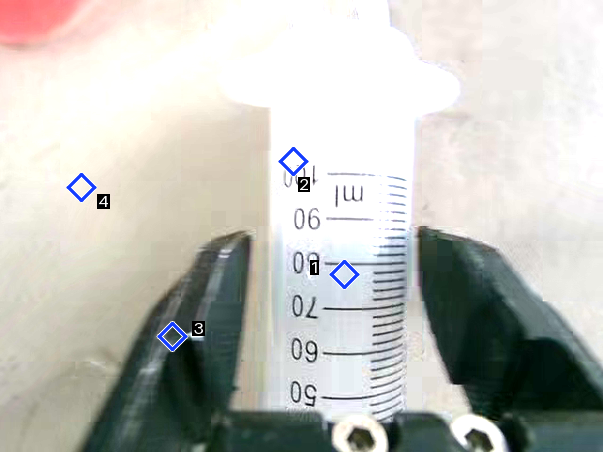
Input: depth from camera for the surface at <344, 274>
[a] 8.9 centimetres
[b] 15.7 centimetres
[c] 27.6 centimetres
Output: [a]
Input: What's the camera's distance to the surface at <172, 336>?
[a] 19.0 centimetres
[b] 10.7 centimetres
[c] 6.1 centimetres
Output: [c]
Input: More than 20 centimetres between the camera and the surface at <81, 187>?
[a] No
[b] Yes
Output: [a]
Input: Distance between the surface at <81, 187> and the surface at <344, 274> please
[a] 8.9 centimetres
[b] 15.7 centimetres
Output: [a]
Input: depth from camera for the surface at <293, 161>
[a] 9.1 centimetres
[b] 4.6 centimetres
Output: [a]
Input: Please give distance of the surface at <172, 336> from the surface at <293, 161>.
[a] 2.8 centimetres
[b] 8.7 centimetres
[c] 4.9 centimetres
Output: [c]
